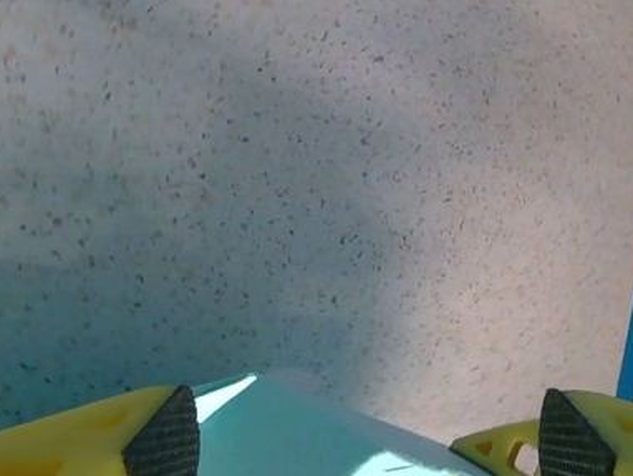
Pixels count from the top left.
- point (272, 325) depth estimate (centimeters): 32.0
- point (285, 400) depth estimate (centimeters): 14.9
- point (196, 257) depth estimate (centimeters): 28.6
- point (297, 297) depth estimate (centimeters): 32.7
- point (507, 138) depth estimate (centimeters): 42.2
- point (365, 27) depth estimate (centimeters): 32.4
